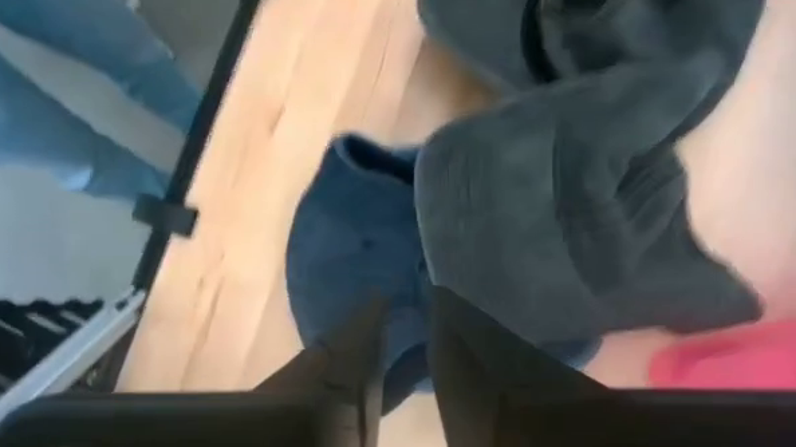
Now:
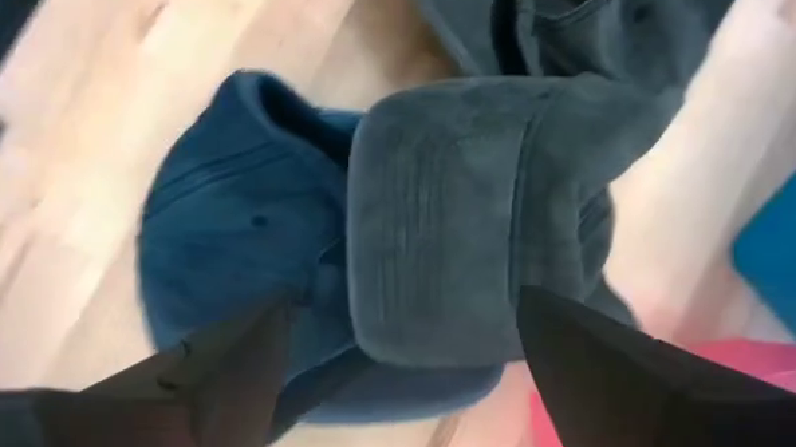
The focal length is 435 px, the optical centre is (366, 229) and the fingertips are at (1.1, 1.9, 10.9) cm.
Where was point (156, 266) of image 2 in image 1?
[298, 289]
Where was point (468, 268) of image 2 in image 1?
[524, 244]
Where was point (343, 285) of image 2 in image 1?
[429, 278]
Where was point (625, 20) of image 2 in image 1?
[655, 8]
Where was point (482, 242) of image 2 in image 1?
[532, 221]
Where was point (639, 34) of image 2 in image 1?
[680, 14]
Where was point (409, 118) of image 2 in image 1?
[454, 140]
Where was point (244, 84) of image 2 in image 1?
[337, 145]
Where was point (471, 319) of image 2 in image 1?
[537, 288]
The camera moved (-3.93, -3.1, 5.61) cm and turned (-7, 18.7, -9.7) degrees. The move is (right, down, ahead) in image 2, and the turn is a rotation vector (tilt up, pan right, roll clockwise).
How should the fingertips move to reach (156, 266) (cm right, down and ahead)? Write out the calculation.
Match in image 1: (298, 289)
Lens distortion: small
With the camera's turn undone = (298, 289) rotated by (7, -18.7, 9.7) degrees = (135, 212)
Parallax in y = 212 - 266 = -54 px
Pixels from centre = 212 - 229 = -17 px
Depth = (focal length × move down - pixels from centre × move ahead) / parallax = (435 × (-3.1) - (-17) × 5.61) / (-54) = (-1348.5 - (-95.37)) / (-54) = -1253.13 / (-54) = 23.2 cm
Right of the camera = (x - centre x) × depth / focal length = (156 - 366) × 23.2 / 435 = -11.2 cm
Down from the camera = (y - centre y) × depth / focal length = (266 - 229) × 23.2 / 435 = 2.0 cm
From the fingertips = (right, down, depth) - fingertips = (-11.2, 2.0, 23.2) - (1.1, 1.9, 10.9) = (-12.3, 0.1, 12.3) cm
Between the fingers? no
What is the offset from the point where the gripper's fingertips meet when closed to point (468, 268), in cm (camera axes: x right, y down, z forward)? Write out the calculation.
Match in image 1: (524, 244)
Lens distortion: small
With the camera's turn undone = (524, 244) rotated by (7, -18.7, 9.7) degrees = (376, 204)
Parallax in x = 376 - 468 = -92 px
Pixels from centre = 376 - 366 = 10 px
Depth = (focal length × move right - pixels from centre × move ahead) / parallax = (435 × (-3.93) - 10 × 5.61) / (-92) = (-1709.55 - 56.1) / (-92) = -1765.65 / (-92) = 19.2 cm
Right of the camera = (x - centre x) × depth / focal length = (468 - 366) × 19.2 / 435 = 4.5 cm
Down from the camera = (y - centre y) × depth / focal length = (268 - 229) × 19.2 / 435 = 1.7 cm
From the fingertips = (right, down, depth) - fingertips = (4.5, 1.7, 19.2) - (1.1, 1.9, 10.9) = (3.4, -0.2, 8.3) cm
Between the fingers? no
